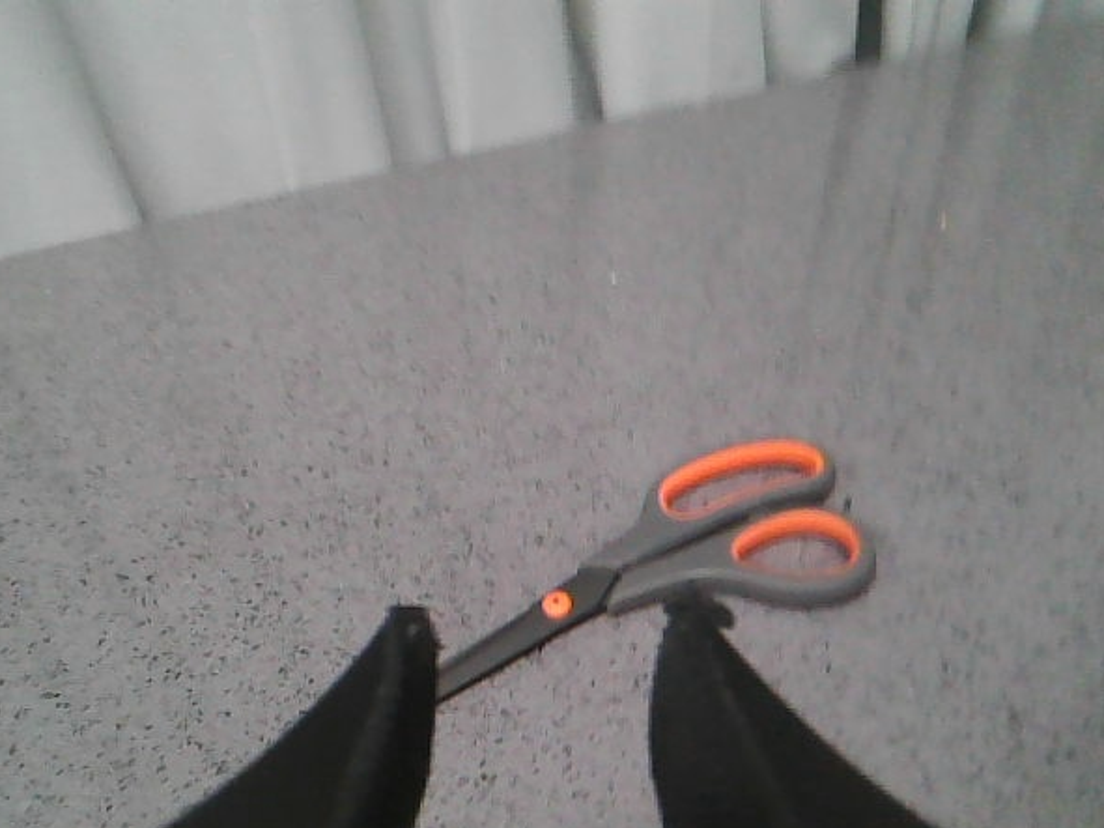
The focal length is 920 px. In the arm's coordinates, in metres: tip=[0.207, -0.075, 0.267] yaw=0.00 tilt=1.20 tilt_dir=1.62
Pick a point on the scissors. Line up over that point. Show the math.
Scissors: at (697, 554)
Where the gripper would land: below the picture
Error right in the picture ≈ 0.040 m
Error up in the picture ≈ 0.144 m
Picture right, in the arm's axes = (cos(yaw), sin(yaw)) = (cos(0.00), sin(0.00)) = (1.000, 0.000)
Picture up, in the arm's axes = (-sin(yaw), cos(yaw)) = (0.000, 1.000)
Move = error right × picture right + error up × picture up = 0.040 × (1.000, 0.000) + 0.144 × (0.000, 1.000) = (0.040, 0.144) m
Target = tip + move = (0.207, -0.075) + (0.040, 0.144) = (0.247, 0.069) m
Distance to move = √(0.040² + 0.144²) = 0.149 m
Already lined up (within 0.02 m)? 0.149 ≥ 0.02, so no
